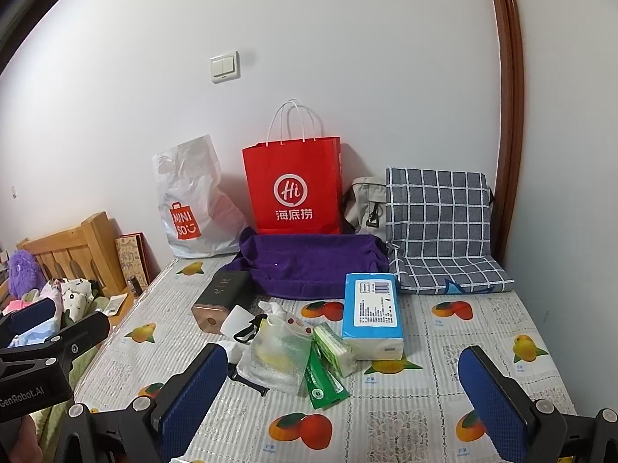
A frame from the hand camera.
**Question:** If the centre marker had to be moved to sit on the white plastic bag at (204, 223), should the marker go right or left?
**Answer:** Left

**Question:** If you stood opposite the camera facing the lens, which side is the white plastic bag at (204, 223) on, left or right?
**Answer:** Right

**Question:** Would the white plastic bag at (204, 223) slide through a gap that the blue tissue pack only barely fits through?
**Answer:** No

